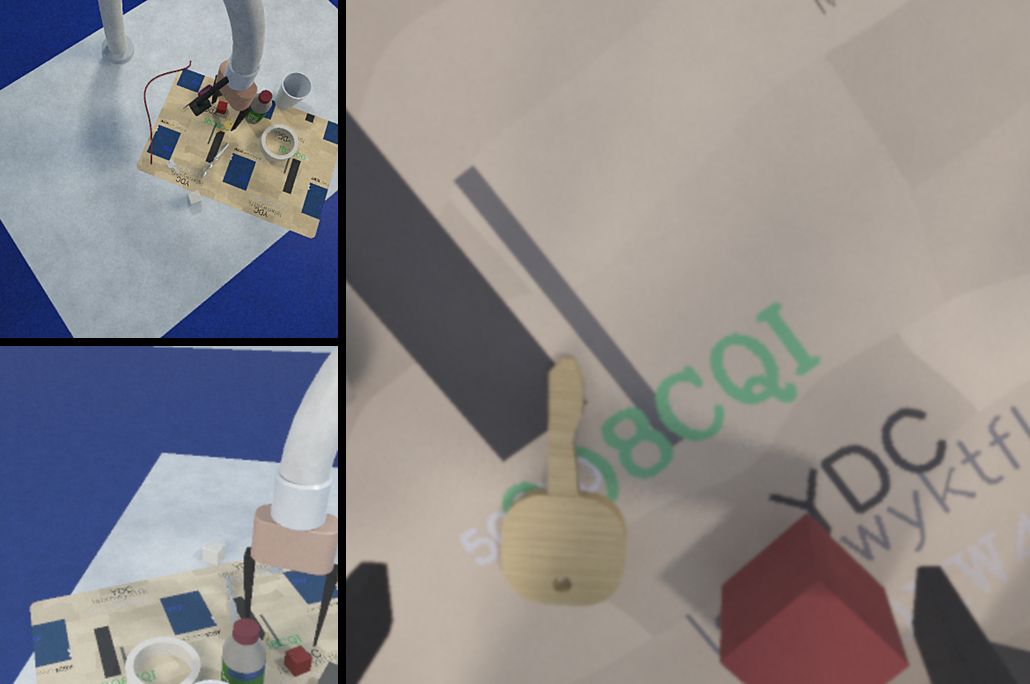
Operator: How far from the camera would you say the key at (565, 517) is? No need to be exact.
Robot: I'd estimate 6 inches.
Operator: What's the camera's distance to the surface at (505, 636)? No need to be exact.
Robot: 7 inches or so.
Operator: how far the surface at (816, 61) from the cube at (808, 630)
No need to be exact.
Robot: Just about 4 inches.
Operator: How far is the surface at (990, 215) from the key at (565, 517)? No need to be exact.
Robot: Just about 4 inches.
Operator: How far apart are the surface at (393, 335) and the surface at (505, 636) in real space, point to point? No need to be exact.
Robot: ~3 inches
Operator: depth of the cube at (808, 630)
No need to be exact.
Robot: 6 inches or so.
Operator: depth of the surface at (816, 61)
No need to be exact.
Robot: I'd say 5 inches.
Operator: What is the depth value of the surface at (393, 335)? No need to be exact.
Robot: 6 inches, roughly.
